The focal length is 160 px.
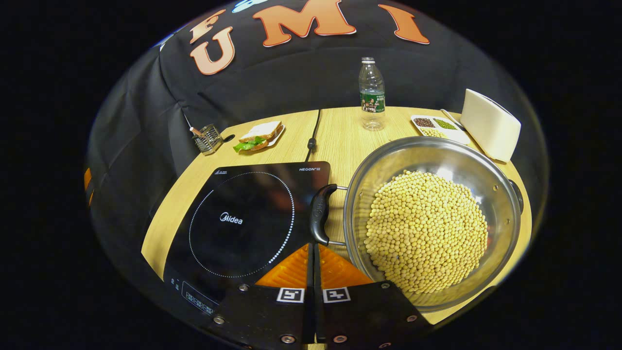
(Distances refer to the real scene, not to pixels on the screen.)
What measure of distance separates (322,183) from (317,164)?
1.75 inches

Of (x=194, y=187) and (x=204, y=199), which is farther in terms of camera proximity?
(x=194, y=187)

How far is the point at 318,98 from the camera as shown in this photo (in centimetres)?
56.7

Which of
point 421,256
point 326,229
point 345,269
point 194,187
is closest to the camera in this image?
point 345,269

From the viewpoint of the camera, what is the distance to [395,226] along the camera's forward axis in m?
0.180

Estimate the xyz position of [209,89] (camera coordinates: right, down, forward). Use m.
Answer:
(-0.540, -0.533, 0.547)

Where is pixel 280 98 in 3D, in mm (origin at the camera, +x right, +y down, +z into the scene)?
(-139, -396, 584)

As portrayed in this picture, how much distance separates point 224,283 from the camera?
0.128m

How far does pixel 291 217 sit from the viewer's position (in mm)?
186

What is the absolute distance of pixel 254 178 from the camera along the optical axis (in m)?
0.246

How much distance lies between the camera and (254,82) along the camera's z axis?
0.527m

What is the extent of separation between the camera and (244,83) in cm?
53.3

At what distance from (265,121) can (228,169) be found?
1.166 ft

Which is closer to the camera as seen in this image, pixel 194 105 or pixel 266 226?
pixel 266 226

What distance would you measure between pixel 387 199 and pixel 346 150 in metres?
0.166

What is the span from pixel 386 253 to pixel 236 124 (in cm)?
87.4

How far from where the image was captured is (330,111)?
1.659ft

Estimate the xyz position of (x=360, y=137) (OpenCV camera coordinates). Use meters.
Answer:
(0.119, -0.115, 0.360)

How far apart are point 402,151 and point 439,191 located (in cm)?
10.1

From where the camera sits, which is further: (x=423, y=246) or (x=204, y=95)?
(x=204, y=95)

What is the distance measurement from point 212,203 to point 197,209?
0.042m

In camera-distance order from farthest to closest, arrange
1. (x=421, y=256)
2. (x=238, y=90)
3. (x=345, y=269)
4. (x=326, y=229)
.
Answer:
(x=238, y=90) > (x=326, y=229) > (x=421, y=256) > (x=345, y=269)

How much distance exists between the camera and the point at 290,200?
0.205 m
